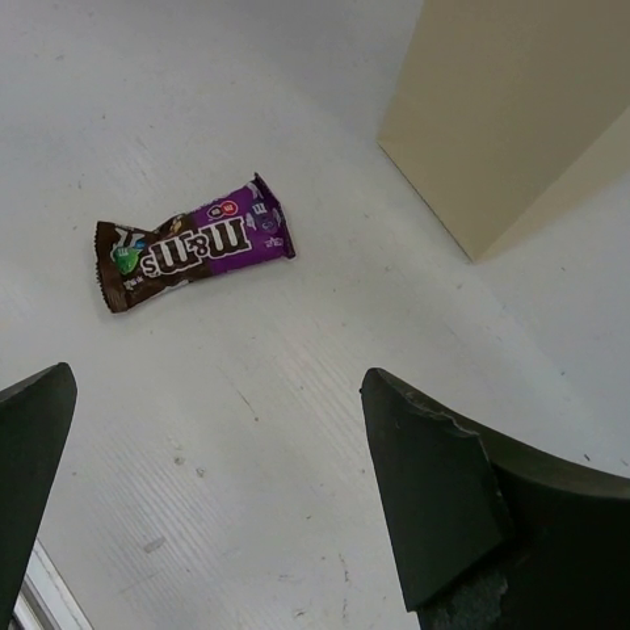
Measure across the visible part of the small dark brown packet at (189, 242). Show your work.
Physical size ≈ 12.7 cm
Edge pixels: (98, 271), (283, 213)
Size in pixels = √((283 − 98)² + (271 − 213)²) = 194 px
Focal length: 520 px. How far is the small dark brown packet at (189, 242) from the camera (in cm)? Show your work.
Depth = focal length × physical size ÷ size in pixels = 520 × 12.7 ÷ 194 = 34.0 cm
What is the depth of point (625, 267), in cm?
33.0
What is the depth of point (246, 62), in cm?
38.4
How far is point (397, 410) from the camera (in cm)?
12.0
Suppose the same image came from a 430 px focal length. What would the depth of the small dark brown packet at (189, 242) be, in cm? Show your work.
Depth = focal length × physical size ÷ size in pixels = 430 × 12.7 ÷ 194 = 28.1 cm
